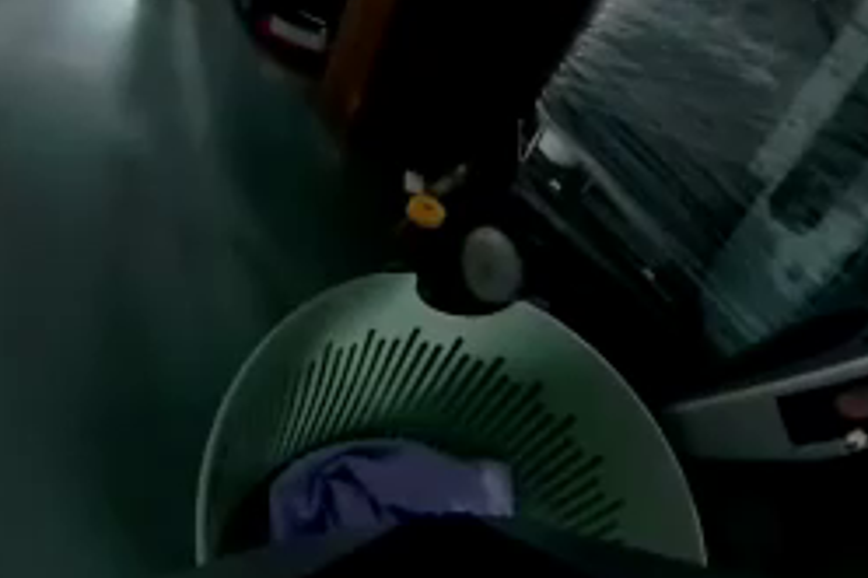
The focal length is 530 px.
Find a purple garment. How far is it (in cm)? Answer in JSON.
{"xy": [390, 502], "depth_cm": 46.3}
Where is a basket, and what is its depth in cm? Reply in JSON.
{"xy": [365, 352], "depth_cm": 44.1}
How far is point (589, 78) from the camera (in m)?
0.619
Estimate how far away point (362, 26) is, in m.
0.940
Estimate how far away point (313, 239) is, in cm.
80.4
